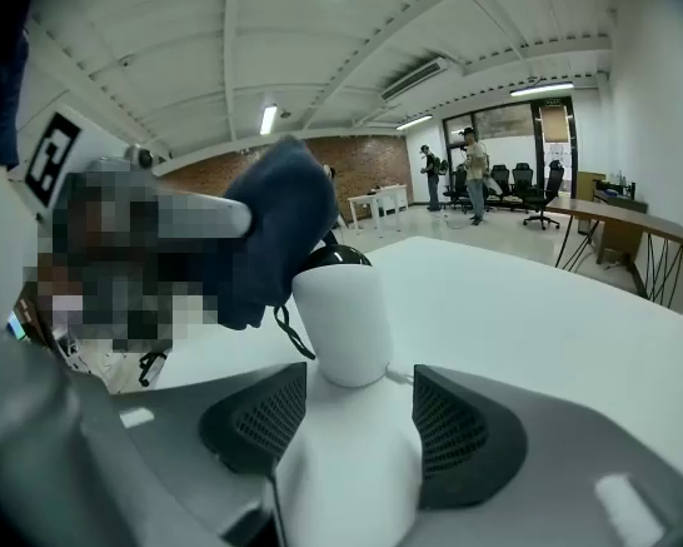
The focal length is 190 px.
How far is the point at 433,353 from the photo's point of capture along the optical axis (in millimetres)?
159

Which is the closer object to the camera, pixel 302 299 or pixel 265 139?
pixel 302 299

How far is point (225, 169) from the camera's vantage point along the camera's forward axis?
3.690 metres

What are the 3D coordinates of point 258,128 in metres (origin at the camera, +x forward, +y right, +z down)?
(3.497, -1.915, -3.203)

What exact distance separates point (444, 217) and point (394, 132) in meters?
3.471

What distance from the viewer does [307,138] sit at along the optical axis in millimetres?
4126

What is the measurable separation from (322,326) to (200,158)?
522.1 cm

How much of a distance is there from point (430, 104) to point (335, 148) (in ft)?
8.878

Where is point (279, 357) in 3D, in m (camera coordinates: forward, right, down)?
(0.207, -0.073, 0.097)

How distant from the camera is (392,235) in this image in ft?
10.536

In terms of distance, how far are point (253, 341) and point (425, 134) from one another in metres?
6.274

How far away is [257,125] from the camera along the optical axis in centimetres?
338.6

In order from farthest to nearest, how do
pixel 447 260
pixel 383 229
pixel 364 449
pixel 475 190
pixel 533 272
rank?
pixel 383 229 > pixel 475 190 > pixel 447 260 > pixel 533 272 > pixel 364 449

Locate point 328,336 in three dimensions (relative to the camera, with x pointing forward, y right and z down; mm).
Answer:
(139, -10, 47)

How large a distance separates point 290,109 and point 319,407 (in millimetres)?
4733

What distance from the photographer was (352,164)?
15.519 feet

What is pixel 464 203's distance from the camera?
3890mm

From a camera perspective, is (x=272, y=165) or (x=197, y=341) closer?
(x=272, y=165)

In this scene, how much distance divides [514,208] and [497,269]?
4900 millimetres

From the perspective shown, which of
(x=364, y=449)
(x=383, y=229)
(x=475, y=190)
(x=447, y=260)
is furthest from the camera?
(x=383, y=229)

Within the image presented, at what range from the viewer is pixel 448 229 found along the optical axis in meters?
2.883

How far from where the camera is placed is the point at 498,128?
292.8 centimetres

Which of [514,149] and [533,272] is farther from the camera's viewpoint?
[514,149]
